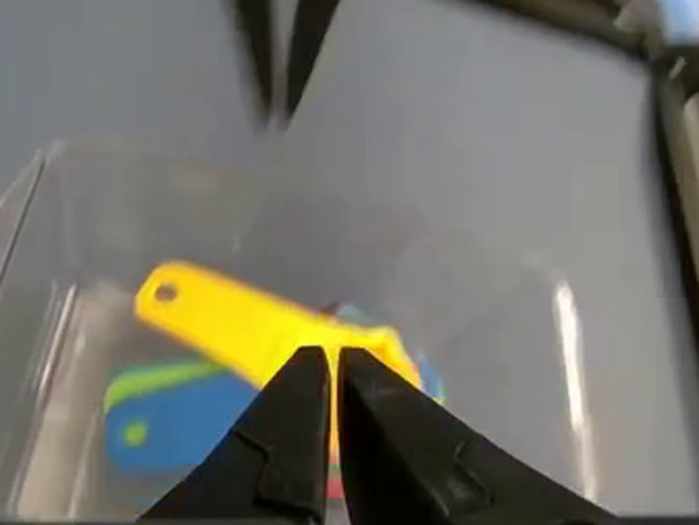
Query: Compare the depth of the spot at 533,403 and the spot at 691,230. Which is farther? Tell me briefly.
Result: Probably the spot at 691,230.
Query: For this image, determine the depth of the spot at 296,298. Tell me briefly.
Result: Somewhere near 0.378 meters.
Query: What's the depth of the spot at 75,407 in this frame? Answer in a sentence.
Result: Its depth is about 0.308 meters.
